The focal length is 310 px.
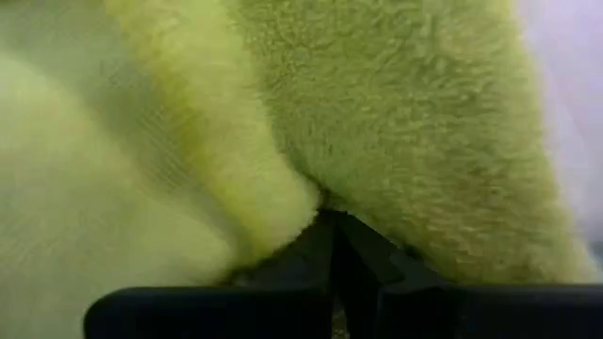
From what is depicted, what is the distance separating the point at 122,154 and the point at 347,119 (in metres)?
0.062

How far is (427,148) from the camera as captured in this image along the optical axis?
8.0cm

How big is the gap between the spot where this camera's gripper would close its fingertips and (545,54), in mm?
150

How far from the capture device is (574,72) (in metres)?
0.160

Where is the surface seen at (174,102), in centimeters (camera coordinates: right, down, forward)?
(-3.4, -1.8, 8.0)

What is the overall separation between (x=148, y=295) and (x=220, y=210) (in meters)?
0.050

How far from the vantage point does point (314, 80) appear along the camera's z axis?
0.280ft

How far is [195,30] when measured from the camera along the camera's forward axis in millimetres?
79

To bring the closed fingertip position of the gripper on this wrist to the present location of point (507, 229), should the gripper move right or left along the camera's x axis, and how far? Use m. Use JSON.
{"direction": "right", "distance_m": 0.042}

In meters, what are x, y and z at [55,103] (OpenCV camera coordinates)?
(-0.064, -0.017, 0.078)

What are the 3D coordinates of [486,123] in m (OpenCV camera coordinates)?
(0.045, -0.012, 0.075)

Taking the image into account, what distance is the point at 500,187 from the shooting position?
3.02 inches

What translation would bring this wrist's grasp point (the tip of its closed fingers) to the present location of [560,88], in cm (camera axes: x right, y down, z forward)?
(12.6, -6.3, 5.4)

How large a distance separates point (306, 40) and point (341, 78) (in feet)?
0.046

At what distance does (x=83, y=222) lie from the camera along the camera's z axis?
7.9cm

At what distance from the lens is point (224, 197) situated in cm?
8.4

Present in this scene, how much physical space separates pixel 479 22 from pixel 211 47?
0.067m

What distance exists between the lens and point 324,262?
0.068 m

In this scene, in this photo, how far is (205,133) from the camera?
3.23 inches

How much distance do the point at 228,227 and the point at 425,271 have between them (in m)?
0.051

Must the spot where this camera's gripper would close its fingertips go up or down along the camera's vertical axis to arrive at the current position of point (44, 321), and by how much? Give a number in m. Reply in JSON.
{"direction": "down", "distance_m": 0.020}
